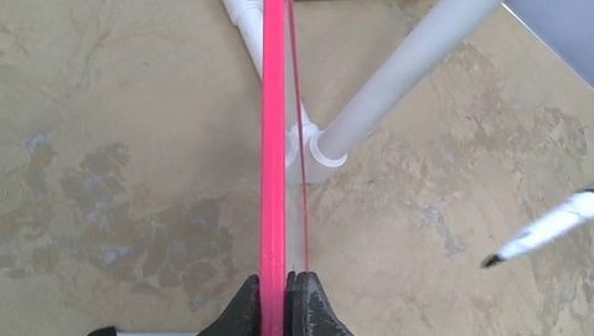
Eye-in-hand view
**Point x=216, y=31 or point x=123, y=186, farther from camera?**
point x=216, y=31

**Point x=564, y=160 or point x=37, y=88, farther from camera?**
point x=564, y=160

**Point x=130, y=68 or point x=75, y=334, farther from camera?**
point x=130, y=68

**Point x=75, y=334 to point x=190, y=227, how far, in inches?**
4.3 inches

**How far does the camera sit from point x=190, y=227, in inches?**
16.3 inches

